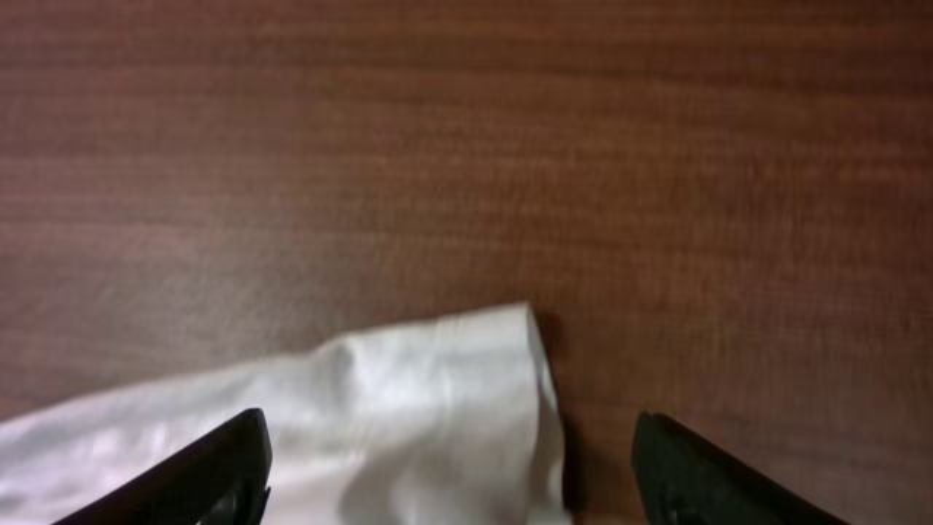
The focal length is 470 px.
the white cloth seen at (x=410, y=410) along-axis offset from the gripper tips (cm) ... 3.2
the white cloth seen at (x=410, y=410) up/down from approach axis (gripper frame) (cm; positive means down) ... 2.2
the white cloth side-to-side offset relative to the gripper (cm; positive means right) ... -1.5
